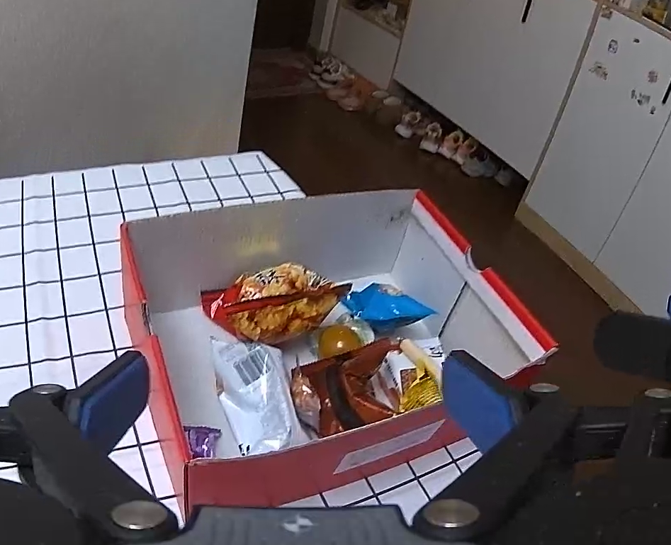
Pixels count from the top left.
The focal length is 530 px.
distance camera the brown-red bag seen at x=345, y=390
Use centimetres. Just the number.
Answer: 37.1
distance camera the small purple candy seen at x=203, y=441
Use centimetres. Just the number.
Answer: 37.4
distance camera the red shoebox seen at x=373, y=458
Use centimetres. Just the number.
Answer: 35.0
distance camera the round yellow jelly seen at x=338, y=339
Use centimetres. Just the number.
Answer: 44.3
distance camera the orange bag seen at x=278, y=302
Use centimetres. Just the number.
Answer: 40.9
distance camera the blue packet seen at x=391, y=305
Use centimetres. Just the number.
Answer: 46.1
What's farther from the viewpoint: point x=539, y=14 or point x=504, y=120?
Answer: point x=504, y=120
